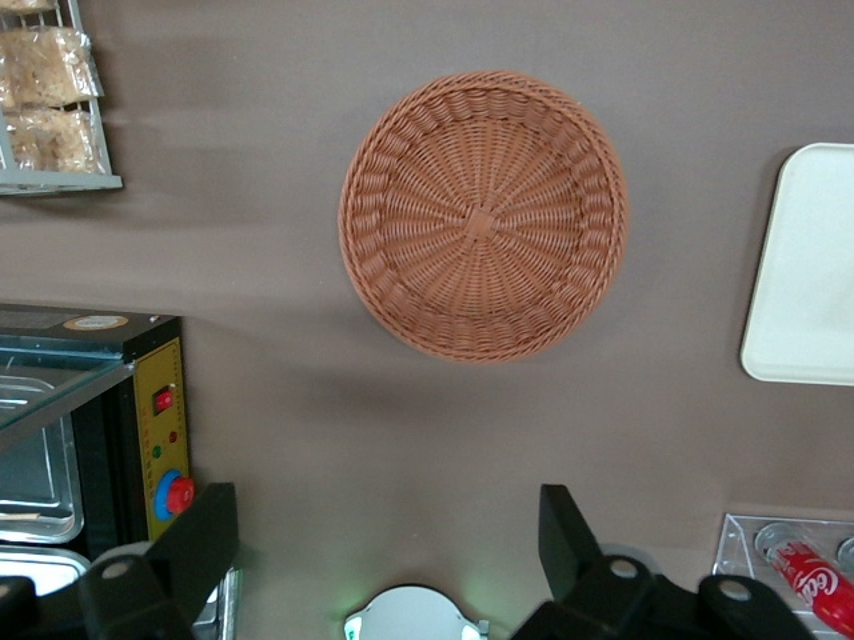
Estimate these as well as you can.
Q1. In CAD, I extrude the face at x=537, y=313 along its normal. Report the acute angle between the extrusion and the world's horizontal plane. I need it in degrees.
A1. 43

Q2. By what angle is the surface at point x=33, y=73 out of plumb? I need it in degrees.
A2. 82

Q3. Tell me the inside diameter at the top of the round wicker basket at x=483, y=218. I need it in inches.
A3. 11

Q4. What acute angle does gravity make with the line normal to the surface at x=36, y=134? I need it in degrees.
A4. 19

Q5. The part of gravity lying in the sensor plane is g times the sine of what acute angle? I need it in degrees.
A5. 14

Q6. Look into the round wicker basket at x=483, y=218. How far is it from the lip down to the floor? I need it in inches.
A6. 2

